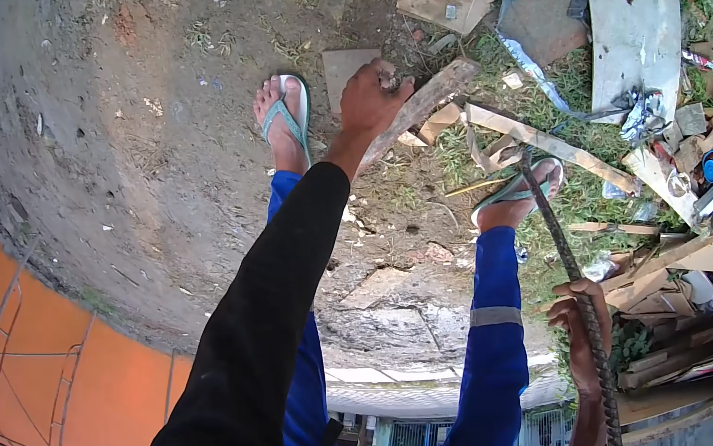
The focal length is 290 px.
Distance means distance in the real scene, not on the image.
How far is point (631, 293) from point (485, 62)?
1.076m

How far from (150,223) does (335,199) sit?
1.118m

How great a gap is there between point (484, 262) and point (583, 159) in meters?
0.327

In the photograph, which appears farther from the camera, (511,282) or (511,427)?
(511,282)

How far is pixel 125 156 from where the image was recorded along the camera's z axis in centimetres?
77.2

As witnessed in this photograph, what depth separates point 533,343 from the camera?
5.648 ft

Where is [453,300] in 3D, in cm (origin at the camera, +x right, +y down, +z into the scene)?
(42.8, 34.3, 121.9)

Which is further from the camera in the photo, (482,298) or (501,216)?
(501,216)

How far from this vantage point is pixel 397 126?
0.514m

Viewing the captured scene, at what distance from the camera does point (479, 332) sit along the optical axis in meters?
0.473

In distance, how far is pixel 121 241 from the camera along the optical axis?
3.876 feet

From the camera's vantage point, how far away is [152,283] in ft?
4.943

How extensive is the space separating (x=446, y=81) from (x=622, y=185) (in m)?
0.499

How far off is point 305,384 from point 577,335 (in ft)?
1.314

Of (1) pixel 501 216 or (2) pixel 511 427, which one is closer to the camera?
(2) pixel 511 427

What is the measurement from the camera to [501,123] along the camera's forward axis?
0.499 meters

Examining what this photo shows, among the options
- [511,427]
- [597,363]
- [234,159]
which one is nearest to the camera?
[597,363]

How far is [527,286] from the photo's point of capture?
972mm

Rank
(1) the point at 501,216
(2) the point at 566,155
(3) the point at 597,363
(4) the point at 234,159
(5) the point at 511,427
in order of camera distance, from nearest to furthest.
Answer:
(3) the point at 597,363 < (5) the point at 511,427 < (2) the point at 566,155 < (1) the point at 501,216 < (4) the point at 234,159

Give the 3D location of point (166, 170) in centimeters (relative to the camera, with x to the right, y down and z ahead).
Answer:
(-62.5, -17.6, 80.1)

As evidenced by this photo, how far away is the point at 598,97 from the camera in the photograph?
0.356m

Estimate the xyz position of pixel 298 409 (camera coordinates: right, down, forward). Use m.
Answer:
(-0.090, 0.276, 0.367)

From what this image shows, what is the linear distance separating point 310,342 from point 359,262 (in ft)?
1.872
